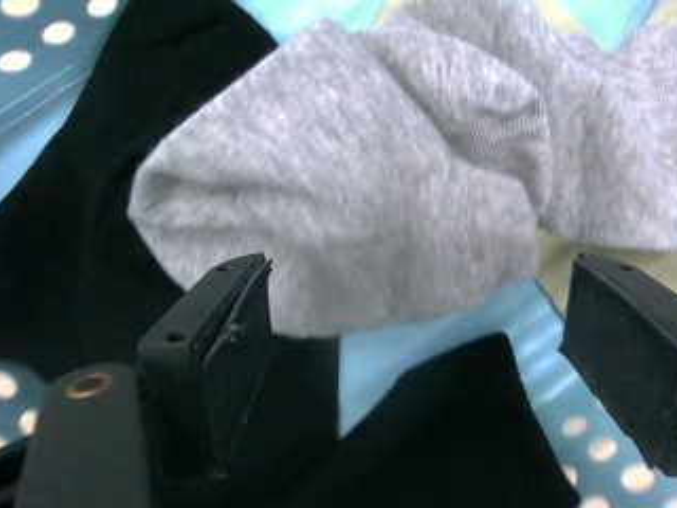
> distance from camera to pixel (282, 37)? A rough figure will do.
About 16 centimetres
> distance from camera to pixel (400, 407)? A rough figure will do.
About 16 centimetres
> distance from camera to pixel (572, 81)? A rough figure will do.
About 12 centimetres
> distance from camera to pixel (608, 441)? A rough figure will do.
About 13 centimetres
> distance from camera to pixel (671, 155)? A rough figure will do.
About 13 centimetres
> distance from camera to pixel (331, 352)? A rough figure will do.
About 16 centimetres
